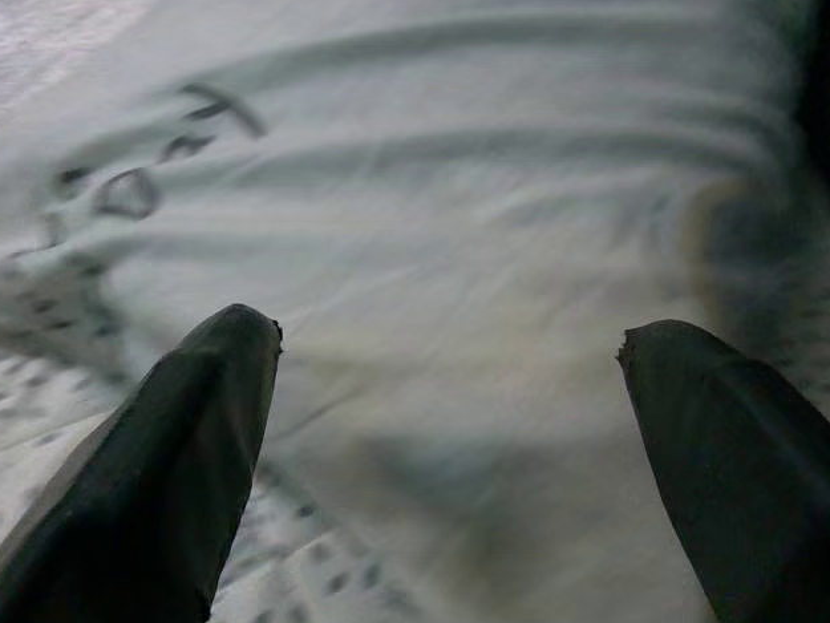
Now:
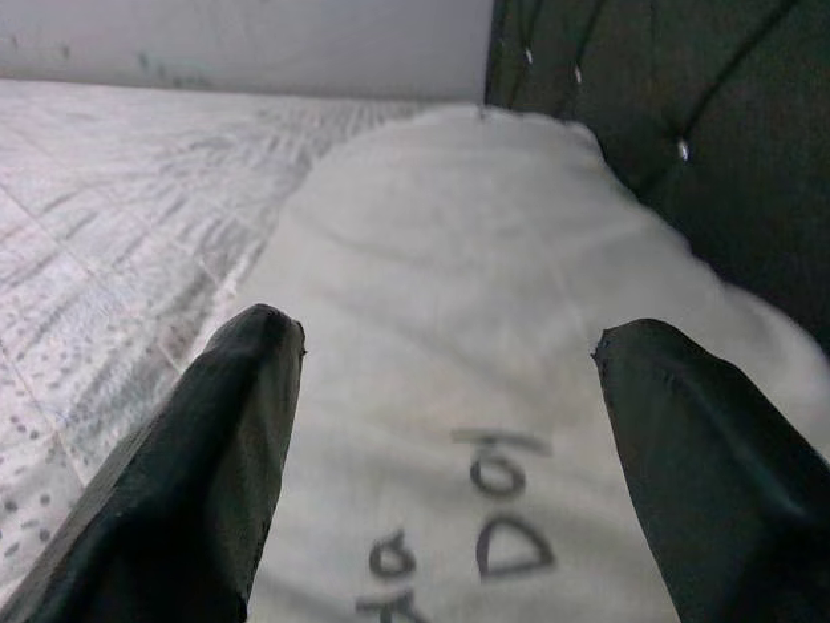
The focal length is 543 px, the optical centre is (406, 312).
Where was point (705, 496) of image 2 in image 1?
on the gripper
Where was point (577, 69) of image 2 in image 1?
out of view
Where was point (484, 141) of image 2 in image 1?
out of view
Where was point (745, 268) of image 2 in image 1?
out of view
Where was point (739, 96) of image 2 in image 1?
out of view
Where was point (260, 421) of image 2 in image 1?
on the gripper
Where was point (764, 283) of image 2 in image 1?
out of view
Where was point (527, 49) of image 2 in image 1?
out of view
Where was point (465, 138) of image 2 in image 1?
out of view
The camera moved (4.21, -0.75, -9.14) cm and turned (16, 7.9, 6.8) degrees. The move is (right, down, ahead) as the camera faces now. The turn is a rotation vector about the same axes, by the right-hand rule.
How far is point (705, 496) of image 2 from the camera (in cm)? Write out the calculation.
In image 1: it moves with the camera, so can't triangulate
Estimated depth ~ 6.8 cm
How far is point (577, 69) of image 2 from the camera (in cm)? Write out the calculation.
In image 1: out of view, so can't triangulate
Estimated depth ~ 66.0 cm
